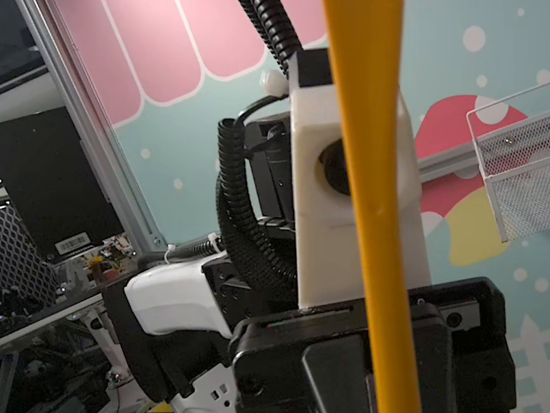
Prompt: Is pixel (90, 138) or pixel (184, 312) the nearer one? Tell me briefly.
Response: Weighing pixel (90, 138) against pixel (184, 312) for camera distance, the nearer is pixel (184, 312).

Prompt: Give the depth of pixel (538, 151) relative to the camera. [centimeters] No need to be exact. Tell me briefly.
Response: The distance between the lens and pixel (538, 151) is 57 cm.

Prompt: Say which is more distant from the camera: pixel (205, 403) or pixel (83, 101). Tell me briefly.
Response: Between pixel (205, 403) and pixel (83, 101), the one lying at greater depth is pixel (83, 101).

